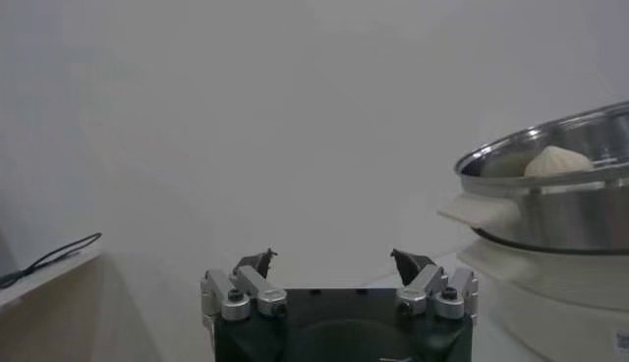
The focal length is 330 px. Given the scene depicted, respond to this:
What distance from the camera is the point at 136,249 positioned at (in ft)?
2.213

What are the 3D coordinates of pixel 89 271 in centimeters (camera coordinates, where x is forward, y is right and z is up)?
(68.3, -47.8, -18.2)

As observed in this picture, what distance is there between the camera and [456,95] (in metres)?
0.647

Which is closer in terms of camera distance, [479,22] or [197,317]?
[479,22]

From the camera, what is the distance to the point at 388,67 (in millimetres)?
634

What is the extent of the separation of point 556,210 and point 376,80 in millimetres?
433

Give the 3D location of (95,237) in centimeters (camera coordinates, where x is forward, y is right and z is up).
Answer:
(62.0, -42.2, -9.8)

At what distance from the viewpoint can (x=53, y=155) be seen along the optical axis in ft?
2.098

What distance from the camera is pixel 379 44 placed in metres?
0.628

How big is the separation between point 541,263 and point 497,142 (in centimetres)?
22.3

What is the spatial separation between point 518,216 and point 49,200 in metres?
0.814

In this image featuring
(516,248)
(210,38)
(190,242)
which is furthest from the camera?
(190,242)

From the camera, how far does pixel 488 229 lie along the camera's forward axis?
35.3 centimetres

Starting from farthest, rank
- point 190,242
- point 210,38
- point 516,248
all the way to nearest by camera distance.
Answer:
point 190,242 > point 210,38 > point 516,248

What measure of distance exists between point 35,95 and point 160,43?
264mm

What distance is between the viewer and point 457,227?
690 mm

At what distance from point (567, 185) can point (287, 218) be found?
48.9 centimetres

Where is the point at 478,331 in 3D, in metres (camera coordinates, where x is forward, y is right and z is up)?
(0.417, 0.212, -0.187)

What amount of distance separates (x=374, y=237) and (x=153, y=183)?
468mm

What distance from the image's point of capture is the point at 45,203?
2.151ft

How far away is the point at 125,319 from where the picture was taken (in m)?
0.702

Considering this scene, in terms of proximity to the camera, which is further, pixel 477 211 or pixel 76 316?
pixel 76 316

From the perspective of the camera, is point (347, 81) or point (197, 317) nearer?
point (347, 81)
